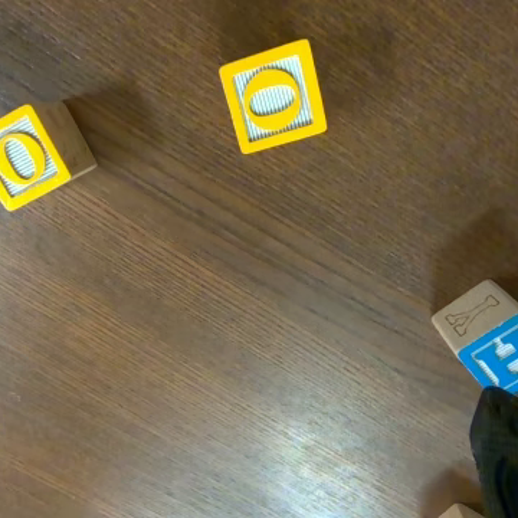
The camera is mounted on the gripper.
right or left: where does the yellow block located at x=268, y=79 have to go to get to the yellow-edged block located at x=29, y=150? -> left
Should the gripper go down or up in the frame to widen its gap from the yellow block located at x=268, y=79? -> down
